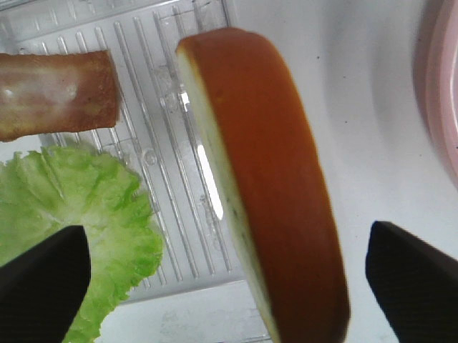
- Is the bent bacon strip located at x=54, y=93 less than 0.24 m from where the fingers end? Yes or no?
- Yes.
